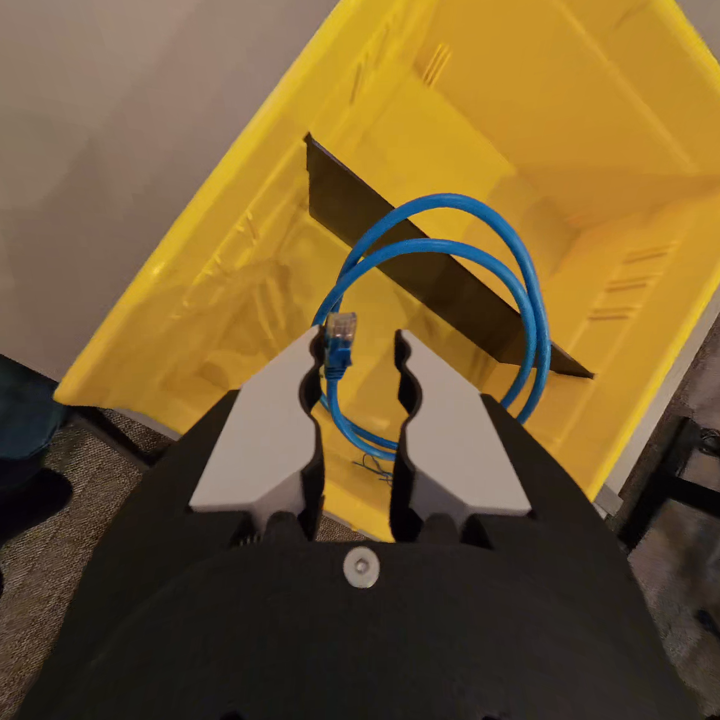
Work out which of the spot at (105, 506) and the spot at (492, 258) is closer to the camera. The spot at (492, 258)
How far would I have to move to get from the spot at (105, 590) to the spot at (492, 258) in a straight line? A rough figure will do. 14cm
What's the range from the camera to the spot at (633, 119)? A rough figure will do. 17cm
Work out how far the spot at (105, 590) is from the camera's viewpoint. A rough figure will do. 5cm
